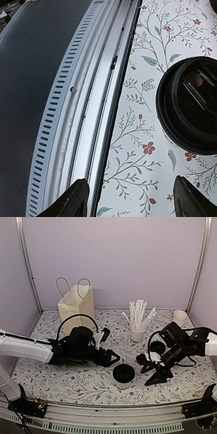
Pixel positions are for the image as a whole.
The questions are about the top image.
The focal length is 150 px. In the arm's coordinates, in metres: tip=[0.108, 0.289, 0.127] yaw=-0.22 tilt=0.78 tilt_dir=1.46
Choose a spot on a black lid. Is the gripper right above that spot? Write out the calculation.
Black lid: at (203, 104)
Where the gripper would land: (140, 171)
Error right in the image ≈ 0.056 m
Error up in the image ≈ 0.053 m
Image right, in the arm's axes = (cos(yaw), sin(yaw)) = (cos(-0.22), sin(-0.22)) = (0.976, -0.218)
Image up, in the arm's axes = (-sin(yaw), cos(yaw)) = (0.218, 0.976)
Move = error right × image right + error up × image up = 0.056 × (0.976, -0.218) + 0.053 × (0.218, 0.976) = (0.066, 0.040) m
Target = tip + move = (0.108, 0.289) + (0.066, 0.040) = (0.174, 0.329) m
Distance to move = √(0.066² + 0.040²) = 0.077 m
Lined up (within 0.02 m)? 0.077 ≥ 0.02, so no
